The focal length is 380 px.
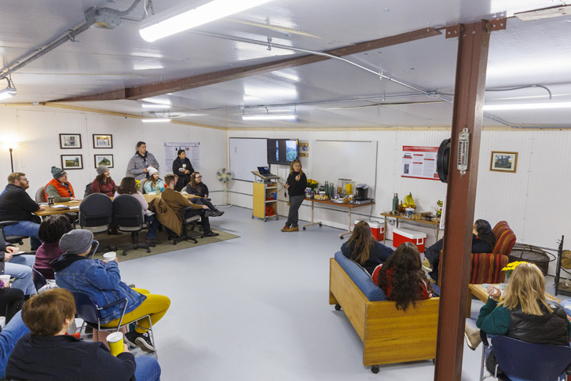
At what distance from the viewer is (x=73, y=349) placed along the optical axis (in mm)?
1853

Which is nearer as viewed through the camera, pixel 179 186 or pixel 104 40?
pixel 104 40

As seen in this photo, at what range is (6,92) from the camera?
198 inches

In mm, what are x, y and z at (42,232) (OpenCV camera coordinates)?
(-2180, 385, 3692)

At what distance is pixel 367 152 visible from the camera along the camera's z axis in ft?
26.1

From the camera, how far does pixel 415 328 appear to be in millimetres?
3160

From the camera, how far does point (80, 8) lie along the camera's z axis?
227 centimetres

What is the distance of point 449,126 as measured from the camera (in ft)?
21.8

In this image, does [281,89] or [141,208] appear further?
[141,208]

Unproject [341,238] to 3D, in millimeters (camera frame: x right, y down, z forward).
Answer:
(1189, 997, 7690)

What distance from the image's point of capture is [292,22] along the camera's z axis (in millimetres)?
2333

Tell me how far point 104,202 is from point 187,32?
4384 mm

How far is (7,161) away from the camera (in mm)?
8392

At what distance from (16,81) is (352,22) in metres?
4.91

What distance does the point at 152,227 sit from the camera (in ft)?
23.8

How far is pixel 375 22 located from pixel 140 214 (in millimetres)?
5298

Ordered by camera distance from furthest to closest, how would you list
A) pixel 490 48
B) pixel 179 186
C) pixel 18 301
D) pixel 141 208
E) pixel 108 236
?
pixel 179 186 > pixel 108 236 > pixel 141 208 > pixel 18 301 > pixel 490 48

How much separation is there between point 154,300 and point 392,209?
5.34m

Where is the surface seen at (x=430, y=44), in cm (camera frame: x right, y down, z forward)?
(101, -101, 254)

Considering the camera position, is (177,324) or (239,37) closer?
(239,37)

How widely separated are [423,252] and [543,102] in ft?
12.5

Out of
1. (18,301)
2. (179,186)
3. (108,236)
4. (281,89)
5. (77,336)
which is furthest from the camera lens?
(179,186)

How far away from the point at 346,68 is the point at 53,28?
2.22 m
